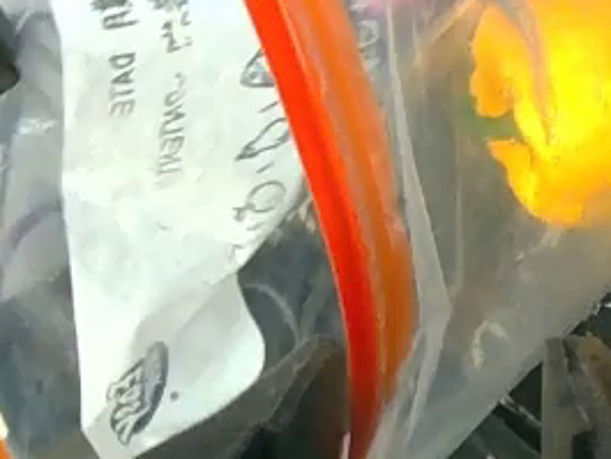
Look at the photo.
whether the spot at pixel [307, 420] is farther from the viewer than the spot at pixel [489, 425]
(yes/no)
No.

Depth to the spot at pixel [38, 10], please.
181 millimetres.

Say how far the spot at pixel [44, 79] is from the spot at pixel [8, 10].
13 millimetres.

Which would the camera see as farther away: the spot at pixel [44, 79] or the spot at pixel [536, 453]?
The spot at pixel [536, 453].

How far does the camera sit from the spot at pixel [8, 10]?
184 millimetres.

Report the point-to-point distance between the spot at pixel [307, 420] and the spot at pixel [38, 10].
95 millimetres.

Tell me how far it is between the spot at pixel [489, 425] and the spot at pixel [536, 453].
25 millimetres.

